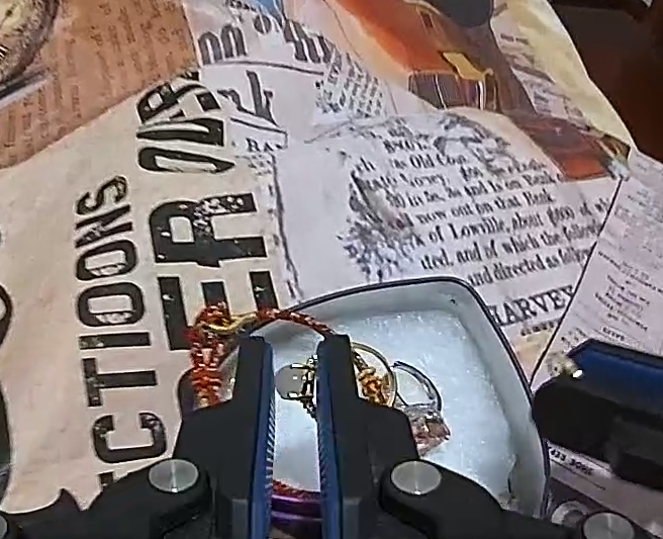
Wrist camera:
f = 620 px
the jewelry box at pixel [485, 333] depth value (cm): 19.5
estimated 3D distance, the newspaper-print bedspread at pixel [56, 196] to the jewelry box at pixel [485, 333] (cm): 17.8
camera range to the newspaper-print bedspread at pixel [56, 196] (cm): 24.1
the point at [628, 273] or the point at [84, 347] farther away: point at [628, 273]
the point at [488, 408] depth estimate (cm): 18.4
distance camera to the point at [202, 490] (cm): 7.9
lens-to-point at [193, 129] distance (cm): 27.4
